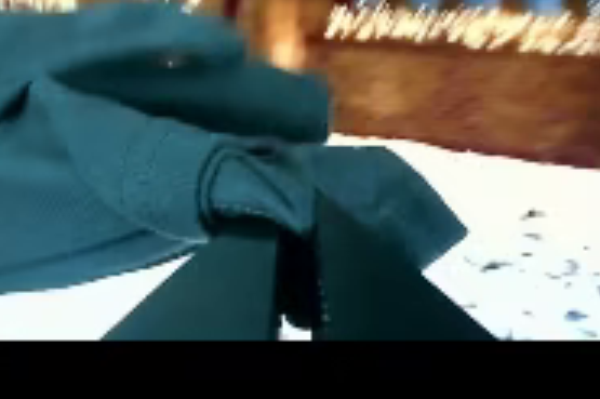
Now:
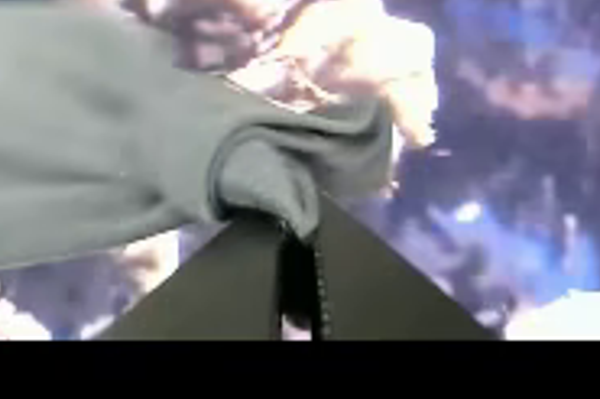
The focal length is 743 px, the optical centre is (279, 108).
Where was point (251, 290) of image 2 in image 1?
on the gripper
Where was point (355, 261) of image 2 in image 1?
on the gripper
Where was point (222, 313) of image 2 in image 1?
on the gripper
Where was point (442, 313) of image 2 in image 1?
on the gripper
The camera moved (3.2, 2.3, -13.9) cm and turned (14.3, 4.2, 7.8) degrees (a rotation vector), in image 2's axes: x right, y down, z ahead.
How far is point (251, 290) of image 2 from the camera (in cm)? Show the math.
Match in image 1: it moves with the camera, so can't triangulate
Depth ≈ 11.4 cm
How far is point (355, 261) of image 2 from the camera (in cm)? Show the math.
Match in image 1: it moves with the camera, so can't triangulate
Depth ≈ 12.5 cm
